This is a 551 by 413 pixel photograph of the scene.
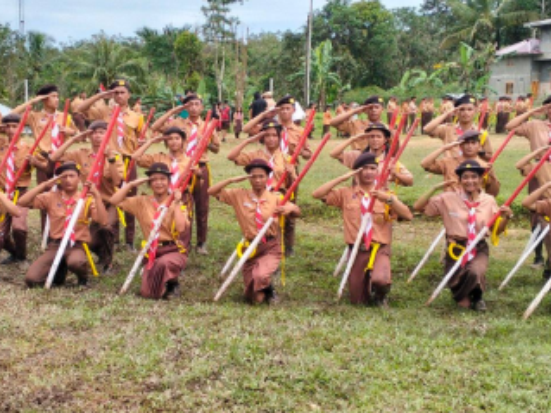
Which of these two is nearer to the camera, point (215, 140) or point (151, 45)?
point (215, 140)

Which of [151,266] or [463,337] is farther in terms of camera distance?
[151,266]

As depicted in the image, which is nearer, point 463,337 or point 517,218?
point 463,337

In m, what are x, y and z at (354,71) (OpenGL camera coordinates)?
(4.25, 7.27, -45.11)

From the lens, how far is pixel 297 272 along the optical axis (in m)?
9.60

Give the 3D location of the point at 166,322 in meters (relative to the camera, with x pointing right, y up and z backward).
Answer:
(-0.91, -0.97, -6.87)

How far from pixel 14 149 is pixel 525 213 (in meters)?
8.64

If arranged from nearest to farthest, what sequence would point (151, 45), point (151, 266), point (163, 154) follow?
point (151, 266) < point (163, 154) < point (151, 45)

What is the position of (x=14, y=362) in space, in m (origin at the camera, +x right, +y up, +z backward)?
(-1.87, -1.12, -5.81)

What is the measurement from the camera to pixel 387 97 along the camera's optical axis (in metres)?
40.2

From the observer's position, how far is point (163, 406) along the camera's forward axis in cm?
511

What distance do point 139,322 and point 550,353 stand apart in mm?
3218

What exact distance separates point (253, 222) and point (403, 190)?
26.0ft

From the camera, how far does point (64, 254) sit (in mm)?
8201

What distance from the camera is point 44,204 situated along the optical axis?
8.34m

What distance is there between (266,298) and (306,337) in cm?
154

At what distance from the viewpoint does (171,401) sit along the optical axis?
17.0 feet

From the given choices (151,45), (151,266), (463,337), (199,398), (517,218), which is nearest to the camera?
(199,398)

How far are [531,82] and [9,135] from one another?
40.5 metres

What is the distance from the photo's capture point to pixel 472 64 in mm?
38264

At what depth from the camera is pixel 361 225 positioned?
26.2 feet

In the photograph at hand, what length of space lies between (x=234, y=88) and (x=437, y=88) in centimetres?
937

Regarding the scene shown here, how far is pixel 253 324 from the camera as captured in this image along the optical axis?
690 cm
